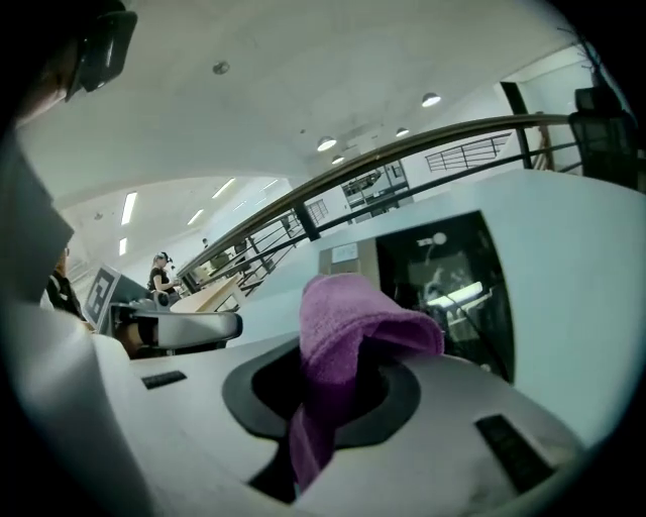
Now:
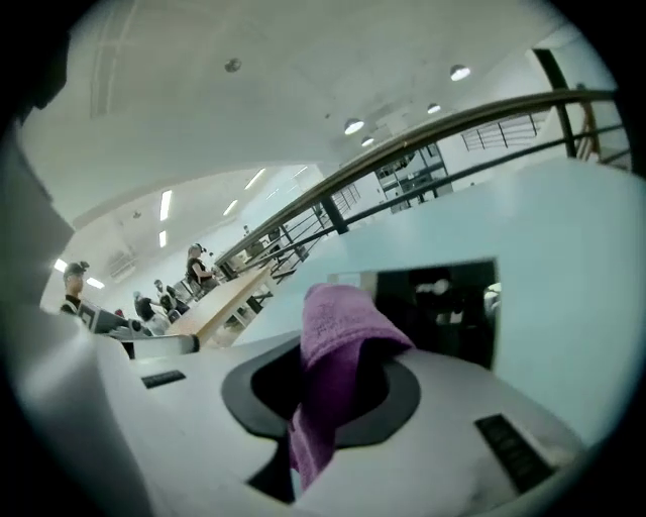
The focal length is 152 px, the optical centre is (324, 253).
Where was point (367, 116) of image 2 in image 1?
[340, 136]
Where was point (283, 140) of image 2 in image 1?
[256, 151]
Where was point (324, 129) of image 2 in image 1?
[297, 145]
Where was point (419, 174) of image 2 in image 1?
[384, 192]
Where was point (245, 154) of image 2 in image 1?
[217, 161]
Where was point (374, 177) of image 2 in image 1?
[342, 193]
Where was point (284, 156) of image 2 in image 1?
[255, 166]
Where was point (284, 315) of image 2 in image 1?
[257, 321]
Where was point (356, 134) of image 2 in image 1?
[328, 152]
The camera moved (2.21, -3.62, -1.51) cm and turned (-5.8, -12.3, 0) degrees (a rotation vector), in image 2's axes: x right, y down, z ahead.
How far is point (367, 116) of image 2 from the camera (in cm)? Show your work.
In image 1: (340, 136)
Lens distortion: too large to triangulate
Depth by eye ≈ 351.2 cm
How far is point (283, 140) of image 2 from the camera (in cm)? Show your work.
In image 1: (256, 151)
Lens distortion: too large to triangulate
Depth by eye ≈ 269.7 cm
